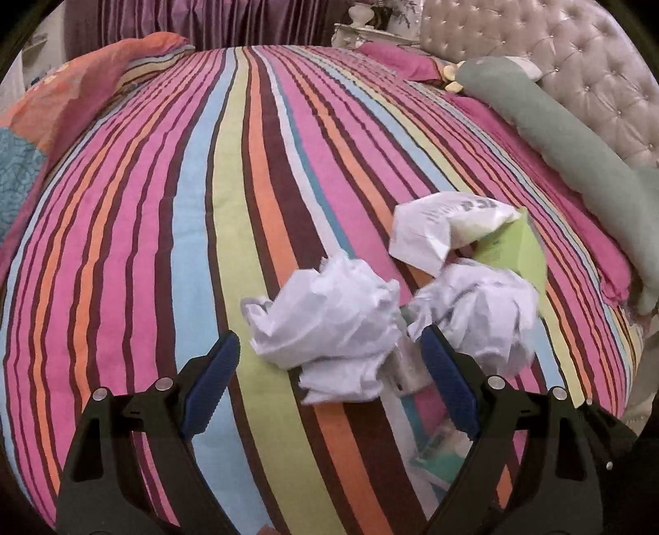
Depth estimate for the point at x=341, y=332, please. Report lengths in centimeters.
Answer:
I'd say 10.3 centimeters.
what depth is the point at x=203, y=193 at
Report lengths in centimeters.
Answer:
Maybe 19.8 centimeters.
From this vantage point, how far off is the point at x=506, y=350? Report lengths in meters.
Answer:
Around 0.082 meters.
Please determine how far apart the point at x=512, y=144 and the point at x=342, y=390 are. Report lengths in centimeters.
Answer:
Close to 63.3 centimeters.
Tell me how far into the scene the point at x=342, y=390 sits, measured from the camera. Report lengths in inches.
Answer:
It's 4.2 inches away.
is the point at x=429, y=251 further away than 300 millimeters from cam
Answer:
Nope.
